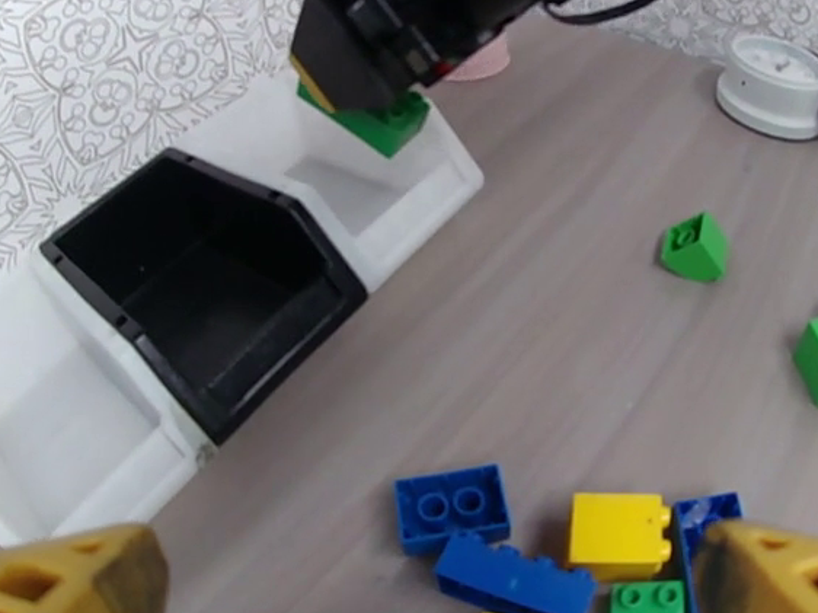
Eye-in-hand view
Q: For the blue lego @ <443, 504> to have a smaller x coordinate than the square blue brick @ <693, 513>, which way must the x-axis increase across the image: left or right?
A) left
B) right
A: B) right
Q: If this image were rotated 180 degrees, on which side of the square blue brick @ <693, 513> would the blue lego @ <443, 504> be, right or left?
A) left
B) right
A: B) right
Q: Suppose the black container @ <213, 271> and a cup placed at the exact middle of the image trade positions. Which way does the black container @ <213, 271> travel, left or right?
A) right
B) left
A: A) right
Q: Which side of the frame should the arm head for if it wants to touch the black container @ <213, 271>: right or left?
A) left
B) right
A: A) left
